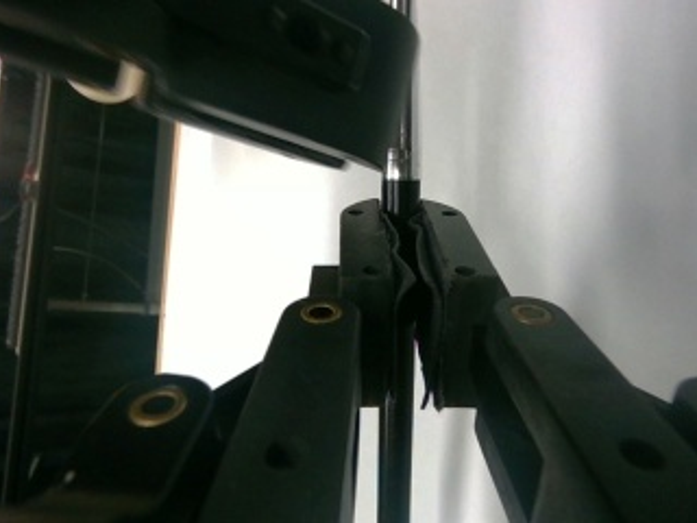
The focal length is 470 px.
How much farther the spot at pixel column 208, row 260 is than the black handle @ column 399, row 190 from the camera: 24.0 centimeters.
